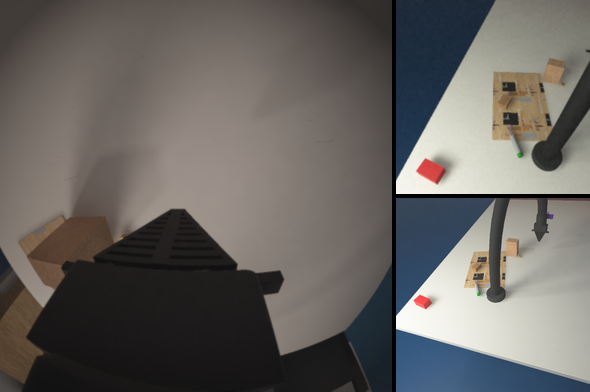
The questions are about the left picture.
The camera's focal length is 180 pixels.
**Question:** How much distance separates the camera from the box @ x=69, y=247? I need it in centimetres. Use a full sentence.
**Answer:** The box @ x=69, y=247 appears at a camera distance of 14.2cm.

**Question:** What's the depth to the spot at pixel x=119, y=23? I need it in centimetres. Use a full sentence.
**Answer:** From the viewpoint of this photo, the spot at pixel x=119, y=23 is 11.9cm away.

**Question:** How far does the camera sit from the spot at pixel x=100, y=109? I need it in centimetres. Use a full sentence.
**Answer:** The spot at pixel x=100, y=109 is at a depth of 15.7cm.

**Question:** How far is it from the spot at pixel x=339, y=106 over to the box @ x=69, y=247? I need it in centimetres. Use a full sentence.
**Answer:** The spot at pixel x=339, y=106 and the box @ x=69, y=247 are 33.2cm apart.

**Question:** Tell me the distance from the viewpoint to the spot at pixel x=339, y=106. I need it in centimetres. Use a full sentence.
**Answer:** From the lens, the spot at pixel x=339, y=106 is about 14.5cm away.

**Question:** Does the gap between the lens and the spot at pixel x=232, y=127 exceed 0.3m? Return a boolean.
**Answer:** False

